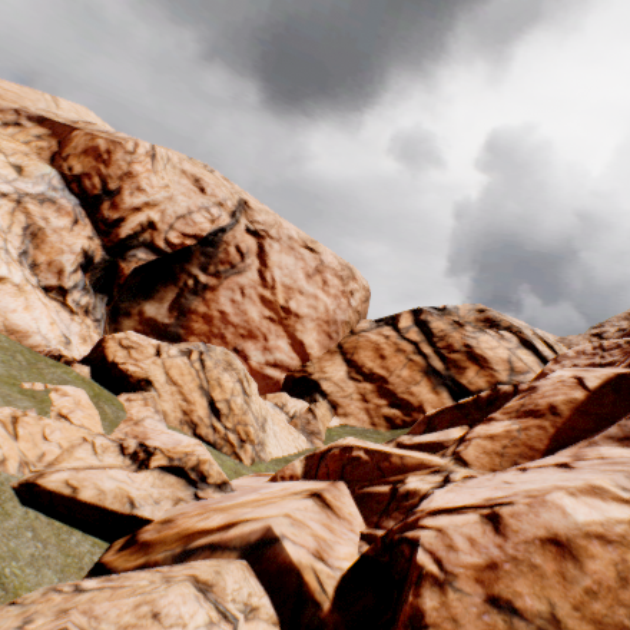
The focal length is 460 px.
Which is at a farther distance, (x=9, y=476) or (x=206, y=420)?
(x=206, y=420)

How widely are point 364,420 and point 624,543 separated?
2537cm

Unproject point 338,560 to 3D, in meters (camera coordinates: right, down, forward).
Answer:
(0.48, 5.04, 9.74)

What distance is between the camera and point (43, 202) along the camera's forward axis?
2728 cm

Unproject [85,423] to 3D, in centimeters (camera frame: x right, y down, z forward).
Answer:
(-752, 350, 1518)

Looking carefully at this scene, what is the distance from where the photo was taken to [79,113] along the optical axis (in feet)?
126

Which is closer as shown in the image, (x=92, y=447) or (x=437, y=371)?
(x=92, y=447)

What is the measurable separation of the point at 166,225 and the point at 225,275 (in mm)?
5925

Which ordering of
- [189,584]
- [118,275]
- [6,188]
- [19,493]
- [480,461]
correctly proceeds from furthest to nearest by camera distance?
[118,275] → [6,188] → [480,461] → [19,493] → [189,584]

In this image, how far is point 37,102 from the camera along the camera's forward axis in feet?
116

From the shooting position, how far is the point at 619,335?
41720 millimetres

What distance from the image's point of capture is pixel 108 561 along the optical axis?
1038 centimetres

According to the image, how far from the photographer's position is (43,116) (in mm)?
31725

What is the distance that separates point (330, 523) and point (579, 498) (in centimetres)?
563

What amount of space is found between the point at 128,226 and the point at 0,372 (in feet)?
52.2

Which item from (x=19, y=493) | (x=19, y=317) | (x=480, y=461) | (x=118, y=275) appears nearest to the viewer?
(x=19, y=493)

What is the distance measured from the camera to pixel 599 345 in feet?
101

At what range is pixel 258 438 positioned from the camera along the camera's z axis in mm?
21576

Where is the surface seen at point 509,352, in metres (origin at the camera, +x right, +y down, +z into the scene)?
(15.10, 2.89, 35.98)

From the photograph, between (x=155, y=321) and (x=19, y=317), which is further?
(x=155, y=321)

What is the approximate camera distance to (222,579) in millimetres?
8521

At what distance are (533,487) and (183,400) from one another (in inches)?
615

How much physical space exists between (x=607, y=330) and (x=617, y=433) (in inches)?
1641
